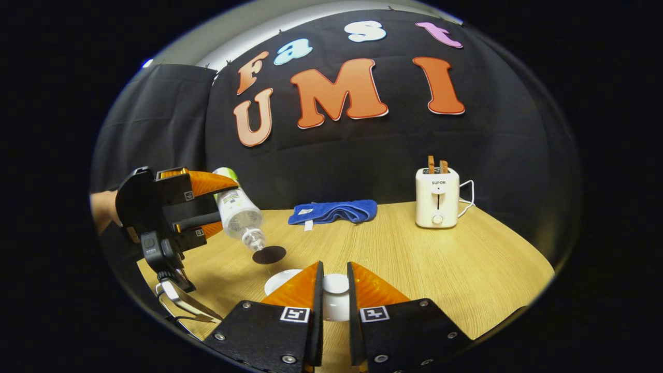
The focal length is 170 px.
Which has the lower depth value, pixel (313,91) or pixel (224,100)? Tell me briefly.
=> That would be pixel (313,91).
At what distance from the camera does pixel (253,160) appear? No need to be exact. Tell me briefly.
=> Looks like 81 centimeters.
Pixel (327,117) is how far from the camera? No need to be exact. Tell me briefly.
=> Its depth is about 63 centimeters.
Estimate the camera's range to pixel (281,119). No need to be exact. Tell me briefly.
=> Its depth is about 69 centimeters.
